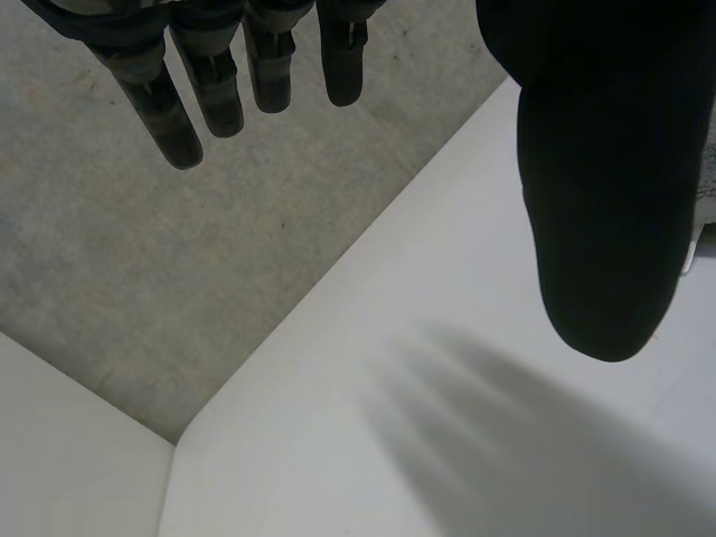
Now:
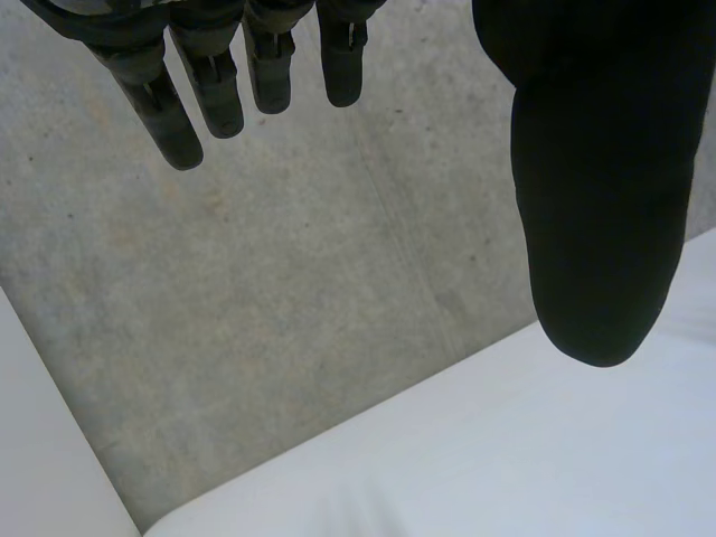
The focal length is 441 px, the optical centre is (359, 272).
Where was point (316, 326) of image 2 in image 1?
[259, 185]
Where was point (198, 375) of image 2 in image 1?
[160, 279]
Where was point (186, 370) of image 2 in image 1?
[145, 279]
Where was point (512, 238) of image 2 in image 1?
[429, 21]
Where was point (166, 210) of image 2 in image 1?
[37, 114]
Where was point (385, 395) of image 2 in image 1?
[357, 232]
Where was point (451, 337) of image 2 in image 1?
[402, 150]
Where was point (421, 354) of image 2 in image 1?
[378, 178]
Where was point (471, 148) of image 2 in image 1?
out of view
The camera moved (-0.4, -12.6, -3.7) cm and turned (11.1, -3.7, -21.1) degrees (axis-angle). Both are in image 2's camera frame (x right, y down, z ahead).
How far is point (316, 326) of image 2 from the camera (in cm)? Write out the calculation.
In image 1: (259, 185)
Lens distortion: small
Corrected for the turn = (259, 185) rotated by (-11.1, 3.7, 21.1) degrees = (311, 246)
Shift in y = 246 - 326 = -80 px
Pixels from centre = 246 - 272 = -26 px
Depth = (focal length * move down - pixels from centre * move ahead) / shift = (441 * (-12.6) - (-26) * (-3.7)) / (-80) = (-5556.6 - 96.2) / (-80) = -5652.8 / (-80) = 70.7 cm
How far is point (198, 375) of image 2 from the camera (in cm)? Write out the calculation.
In image 1: (160, 279)
Lens distortion: small
Corrected for the turn = (160, 279) rotated by (-11.1, 3.7, 21.1) degrees = (187, 296)
Shift in y = 296 - 375 = -79 px
Pixels from centre = 296 - 272 = 24 px
Depth = (focal length * move down - pixels from centre * move ahead) / shift = (441 * (-12.6) - 24 * (-3.7)) / (-79) = (-5556.6 - (-88.8)) / (-79) = -5467.8 / (-79) = 69.2 cm
